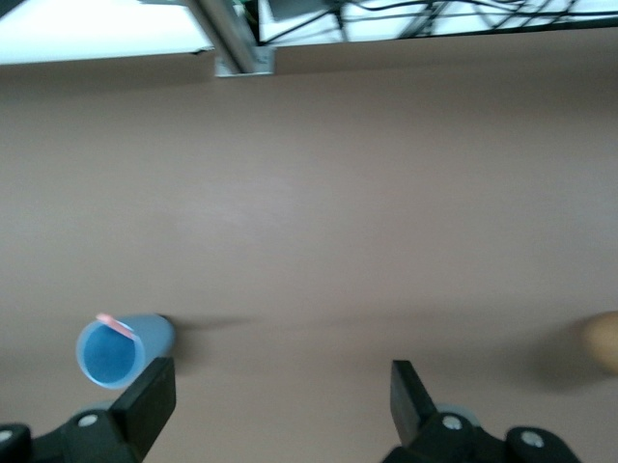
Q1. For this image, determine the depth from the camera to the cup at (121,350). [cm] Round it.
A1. about 48 centimetres

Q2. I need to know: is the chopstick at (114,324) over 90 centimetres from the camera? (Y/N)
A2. N

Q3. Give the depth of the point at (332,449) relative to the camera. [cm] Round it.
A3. about 51 centimetres

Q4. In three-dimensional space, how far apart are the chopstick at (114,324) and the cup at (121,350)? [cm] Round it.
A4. about 7 centimetres

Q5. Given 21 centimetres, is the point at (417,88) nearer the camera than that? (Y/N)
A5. N

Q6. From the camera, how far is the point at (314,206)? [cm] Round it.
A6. about 52 centimetres

